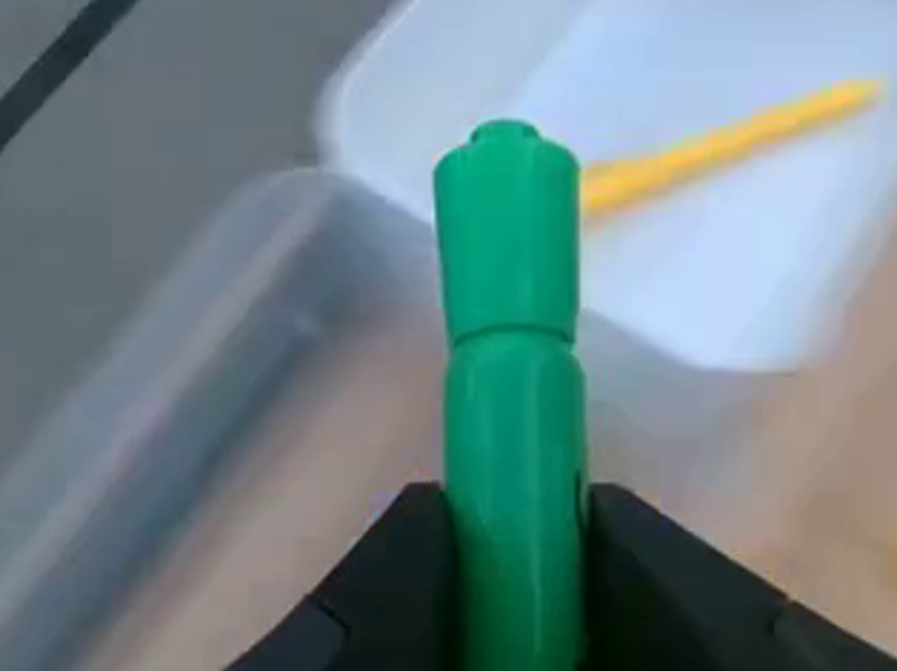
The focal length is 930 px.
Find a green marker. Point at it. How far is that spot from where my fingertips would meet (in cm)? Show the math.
Where the fingertips would meet: at (525, 535), depth: about 11.0 cm
Green marker: at (507, 341), depth: about 10.0 cm
Ahead = object depth - fingertip depth = 10.0 - 11.0 = -1.0 cm
Right of the fingertips: about -0.3 cm
Down from the fingertips: about -2.3 cm
Distance = sqrt(ahead^2 + right^2 + down^2) = sqrt((-1.0)^2 + (-0.3)^2 + (-2.3)^2) = 2.5 cm
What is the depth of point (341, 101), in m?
0.240
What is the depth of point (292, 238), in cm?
25.7
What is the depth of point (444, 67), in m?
0.282
